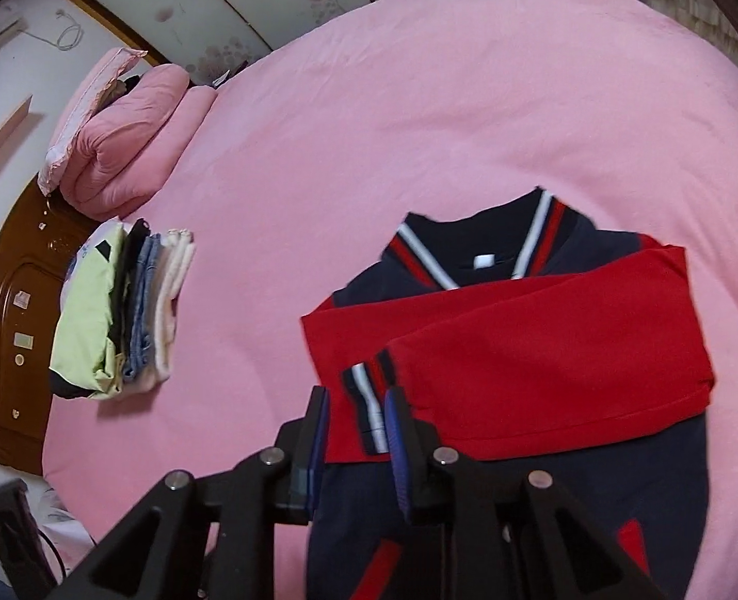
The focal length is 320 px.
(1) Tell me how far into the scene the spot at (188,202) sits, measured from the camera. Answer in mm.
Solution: Maybe 612 mm.
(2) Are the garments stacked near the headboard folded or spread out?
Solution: Folded
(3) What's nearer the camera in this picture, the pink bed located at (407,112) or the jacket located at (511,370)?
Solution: the jacket
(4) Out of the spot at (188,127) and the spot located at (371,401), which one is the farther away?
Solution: The farther one is the spot at (188,127).
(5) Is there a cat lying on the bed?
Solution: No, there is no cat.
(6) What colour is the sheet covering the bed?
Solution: The sheet covering the bed is pink.
